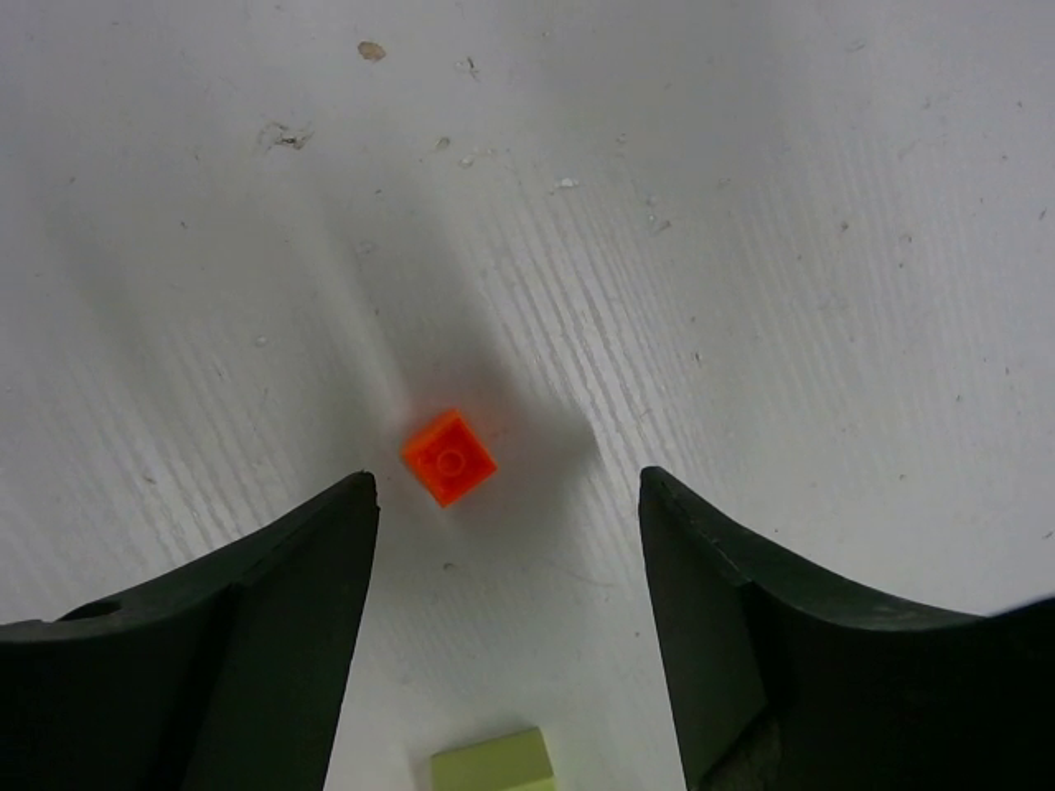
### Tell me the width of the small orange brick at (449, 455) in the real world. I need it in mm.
16

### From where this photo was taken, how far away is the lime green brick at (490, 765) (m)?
0.170

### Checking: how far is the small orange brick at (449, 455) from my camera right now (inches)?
6.0

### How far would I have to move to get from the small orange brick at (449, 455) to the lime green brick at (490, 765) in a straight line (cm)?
8.6

